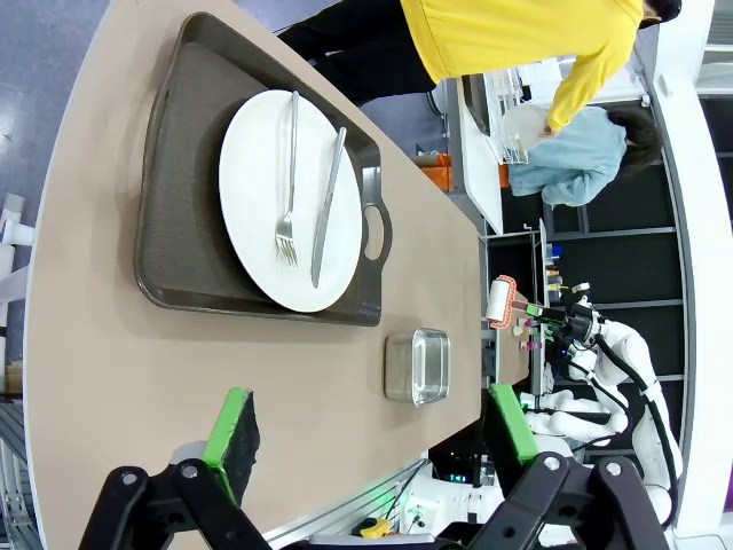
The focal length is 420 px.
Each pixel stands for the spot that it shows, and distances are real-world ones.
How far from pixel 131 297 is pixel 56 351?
7.8 cm

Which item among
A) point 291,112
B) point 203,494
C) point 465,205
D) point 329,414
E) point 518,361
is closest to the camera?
point 203,494

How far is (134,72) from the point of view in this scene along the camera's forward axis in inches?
11.48

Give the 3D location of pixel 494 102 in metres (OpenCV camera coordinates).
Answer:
(0.594, -0.822, 1.731)

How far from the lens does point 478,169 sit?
142.3cm

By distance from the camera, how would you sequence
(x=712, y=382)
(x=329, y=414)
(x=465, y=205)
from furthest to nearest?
(x=712, y=382) → (x=465, y=205) → (x=329, y=414)

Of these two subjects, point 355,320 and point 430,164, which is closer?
point 355,320

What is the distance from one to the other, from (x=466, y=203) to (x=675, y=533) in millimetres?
4242

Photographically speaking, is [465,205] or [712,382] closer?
[465,205]

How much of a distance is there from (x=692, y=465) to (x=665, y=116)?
358.3 centimetres

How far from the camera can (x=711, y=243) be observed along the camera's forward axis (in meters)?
3.049

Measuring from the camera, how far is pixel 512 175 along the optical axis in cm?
203.8

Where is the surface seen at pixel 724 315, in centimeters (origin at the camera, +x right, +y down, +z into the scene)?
(346.9, 33.0, 292.3)

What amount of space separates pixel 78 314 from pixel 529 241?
498.7cm

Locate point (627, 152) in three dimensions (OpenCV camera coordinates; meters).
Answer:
(1.272, -0.623, 1.674)

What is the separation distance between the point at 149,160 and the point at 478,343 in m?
1.084

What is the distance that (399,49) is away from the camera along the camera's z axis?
1.047 meters

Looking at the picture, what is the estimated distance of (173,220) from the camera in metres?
0.331

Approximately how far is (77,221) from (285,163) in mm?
249

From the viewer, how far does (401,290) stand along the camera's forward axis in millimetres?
738

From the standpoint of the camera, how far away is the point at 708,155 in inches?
120.87

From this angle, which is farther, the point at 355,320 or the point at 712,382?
the point at 712,382

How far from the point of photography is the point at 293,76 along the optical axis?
442 mm
